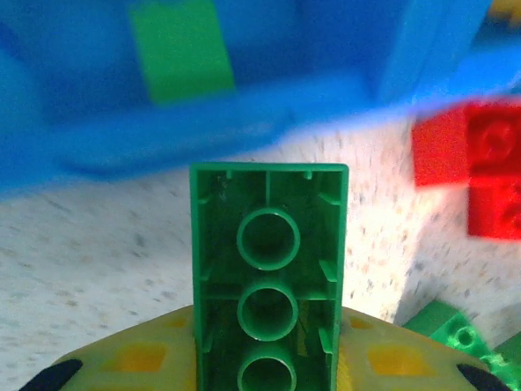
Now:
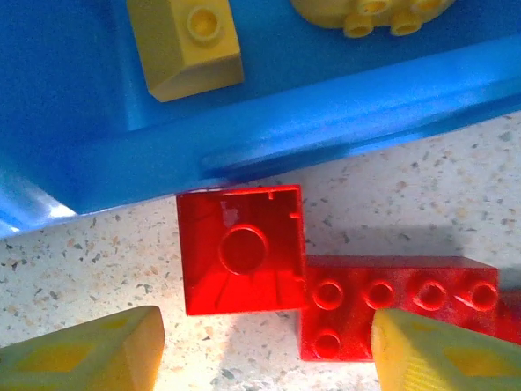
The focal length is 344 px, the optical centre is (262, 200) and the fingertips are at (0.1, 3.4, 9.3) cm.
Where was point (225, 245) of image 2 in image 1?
[485, 141]
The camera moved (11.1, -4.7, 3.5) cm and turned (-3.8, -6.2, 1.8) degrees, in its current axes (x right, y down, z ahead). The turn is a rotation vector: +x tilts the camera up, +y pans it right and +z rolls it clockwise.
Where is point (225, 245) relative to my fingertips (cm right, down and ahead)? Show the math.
Same point in image 1: (485, 141)
Lens distortion: small
Without the rotation = (485, 141) rotated by (3.8, 6.2, -1.8) degrees = (544, 103)
Shift in x = 544 - 225 = 319 px
Pixels from centre = 544 - 262 = 282 px
Depth = (focal length * move right - pixels from centre * move ahead) / shift = (344 * 11.1 - 282 * 3.5) / 319 = (3818.4 - 987) / 319 = 2831.4 / 319 = 8.9 cm
Right of the camera = (x - centre x) * depth / focal length = (225 - 262) * 8.9 / 344 = -1.0 cm
Down from the camera = (y - centre y) * depth / focal length = (245 - 200) * 8.9 / 344 = 1.2 cm
Offset = (right, down, depth) - fingertips = (-1.0, 1.2, 8.9) - (0.1, 3.4, 9.3) = (-1.1, -2.2, -0.4) cm
Between the fingers? no
